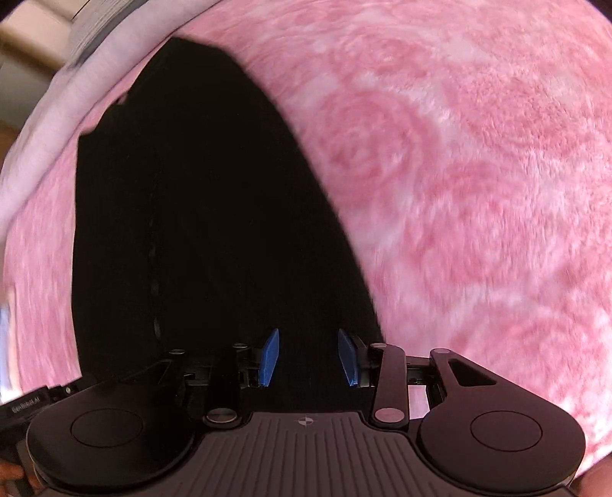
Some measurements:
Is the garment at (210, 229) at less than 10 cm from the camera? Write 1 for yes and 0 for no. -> 0
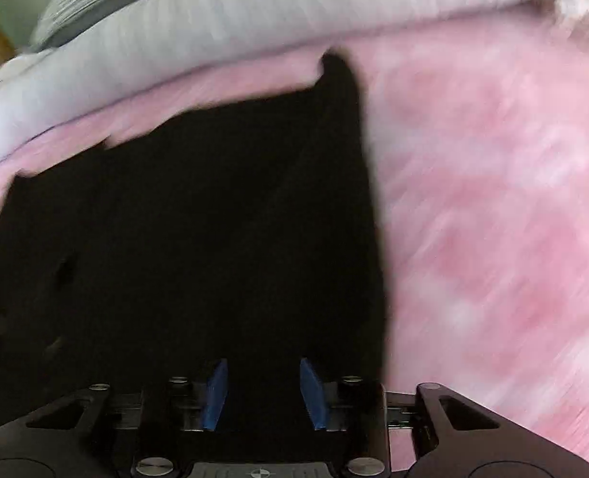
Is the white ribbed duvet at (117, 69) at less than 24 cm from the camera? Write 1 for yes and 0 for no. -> 0
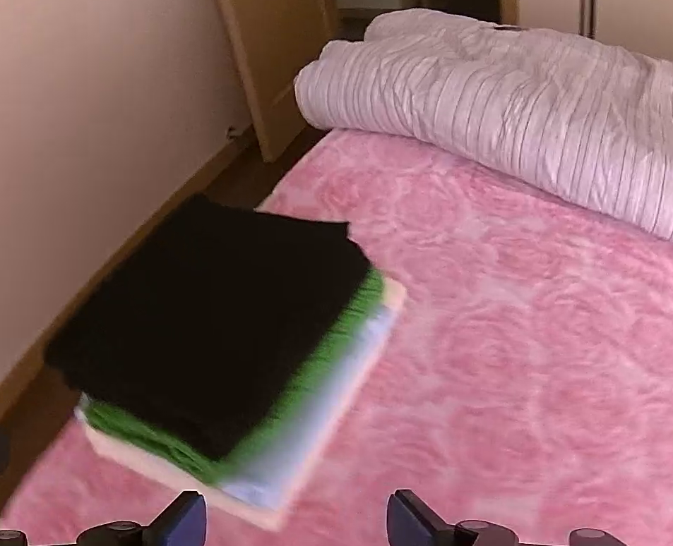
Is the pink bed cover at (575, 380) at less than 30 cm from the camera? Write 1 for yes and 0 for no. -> 0
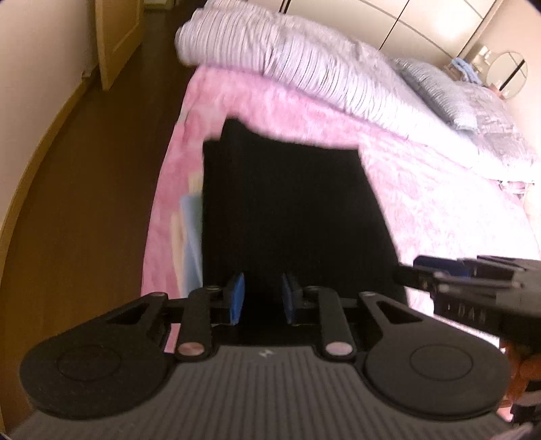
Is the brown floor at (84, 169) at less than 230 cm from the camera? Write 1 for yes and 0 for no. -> 1
